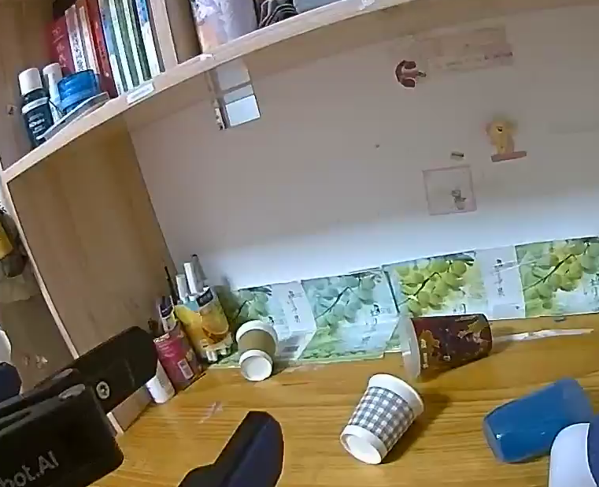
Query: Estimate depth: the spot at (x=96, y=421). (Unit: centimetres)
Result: That's 11.3 centimetres.
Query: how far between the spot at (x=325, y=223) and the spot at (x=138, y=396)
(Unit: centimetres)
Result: I get 43.9 centimetres.
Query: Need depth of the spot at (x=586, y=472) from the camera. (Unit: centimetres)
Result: It's roughly 30.6 centimetres from the lens.
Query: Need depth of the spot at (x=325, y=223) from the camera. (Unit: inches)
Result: About 30.7 inches from the camera.
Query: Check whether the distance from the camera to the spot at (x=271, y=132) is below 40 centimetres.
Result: No.
